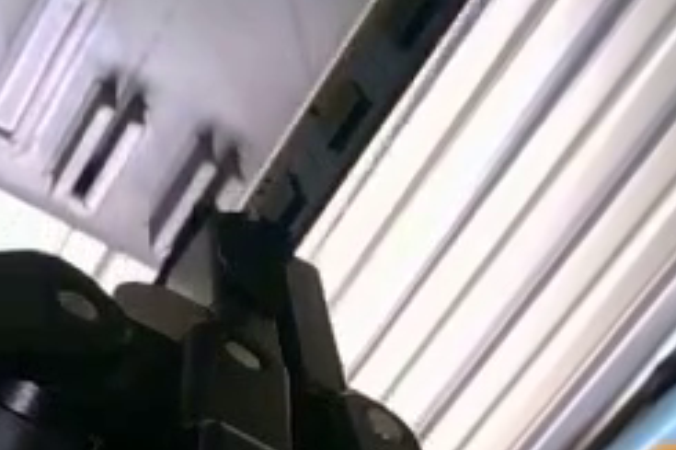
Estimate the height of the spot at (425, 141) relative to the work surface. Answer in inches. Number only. 0.0
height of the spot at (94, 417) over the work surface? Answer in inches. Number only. 10.2
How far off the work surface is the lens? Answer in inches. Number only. 13.8
